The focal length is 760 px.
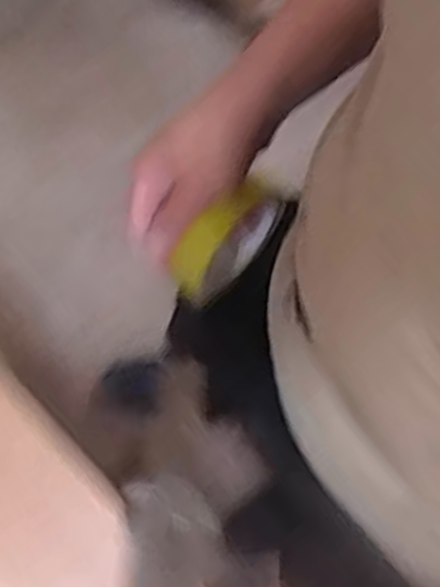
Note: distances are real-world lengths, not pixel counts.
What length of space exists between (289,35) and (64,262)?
1.010 m

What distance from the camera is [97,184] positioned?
147.1 centimetres

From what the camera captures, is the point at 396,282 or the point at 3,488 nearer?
the point at 396,282

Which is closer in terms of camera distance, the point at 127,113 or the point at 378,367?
the point at 378,367

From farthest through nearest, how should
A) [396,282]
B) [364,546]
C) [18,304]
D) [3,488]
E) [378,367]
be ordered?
[18,304] → [364,546] → [3,488] → [378,367] → [396,282]

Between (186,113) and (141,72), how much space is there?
43.96 inches

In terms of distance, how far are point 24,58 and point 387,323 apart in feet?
4.476

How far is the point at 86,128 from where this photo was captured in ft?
4.927

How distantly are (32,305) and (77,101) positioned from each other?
43.8cm

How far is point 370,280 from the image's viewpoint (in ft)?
1.082

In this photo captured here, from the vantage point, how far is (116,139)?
1.509 m

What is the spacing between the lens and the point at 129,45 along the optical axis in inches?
60.39

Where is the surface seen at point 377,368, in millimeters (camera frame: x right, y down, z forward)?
(71, 33, 343)

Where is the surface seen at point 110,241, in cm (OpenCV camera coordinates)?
(-20.7, -9.9, 142.6)

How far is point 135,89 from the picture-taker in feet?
4.976

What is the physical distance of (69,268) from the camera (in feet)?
4.597

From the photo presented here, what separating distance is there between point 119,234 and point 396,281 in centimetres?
115.6

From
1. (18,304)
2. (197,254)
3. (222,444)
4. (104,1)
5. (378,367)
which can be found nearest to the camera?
(378,367)

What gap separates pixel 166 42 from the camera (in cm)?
153.1

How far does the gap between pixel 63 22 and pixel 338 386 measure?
1328mm

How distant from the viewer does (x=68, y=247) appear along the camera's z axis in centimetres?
142.0

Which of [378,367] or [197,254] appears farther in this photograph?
[197,254]

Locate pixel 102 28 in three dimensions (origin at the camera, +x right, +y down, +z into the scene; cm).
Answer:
(-24.6, -54.9, 152.3)
